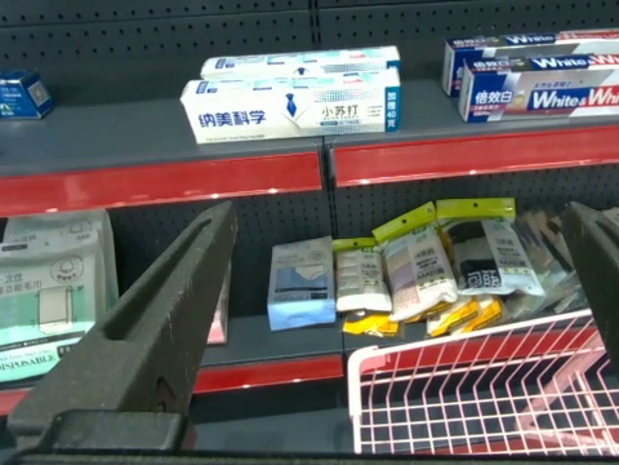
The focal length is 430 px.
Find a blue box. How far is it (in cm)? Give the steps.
Position in the image: (3, 94)
Opposite edges: (2, 71), (3, 118)
Size in the image = √((3 − 2)² + (118 − 71)²) = 47 px
Actual size ≈ 5.2 cm
Distance from the camera = focal length × actual size / size in the image = 430 × 5.2 / 47 = 47.6 cm
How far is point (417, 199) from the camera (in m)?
0.876
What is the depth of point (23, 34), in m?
0.610
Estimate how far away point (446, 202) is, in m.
0.843
